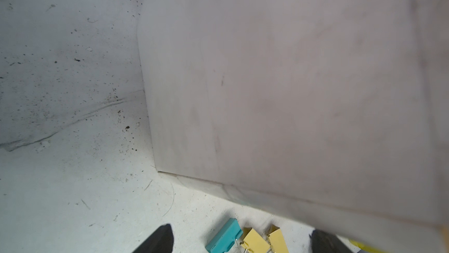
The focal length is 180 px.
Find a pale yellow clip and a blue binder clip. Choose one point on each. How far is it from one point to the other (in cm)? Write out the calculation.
Pale yellow clip: at (276, 238), depth ≈ 30.5 cm
Blue binder clip: at (222, 242), depth ≈ 23.8 cm
Offset in the image plane ≈ 9.0 cm
Depth offset = 30.5 − 23.8 = 6.7 cm
Total distance = √(offset in the image plane² + depth offset²) = √(9.0² + 6.7²) = 11.2 cm
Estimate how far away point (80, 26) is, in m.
0.180
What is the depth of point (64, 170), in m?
0.163
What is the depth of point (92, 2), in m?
0.187
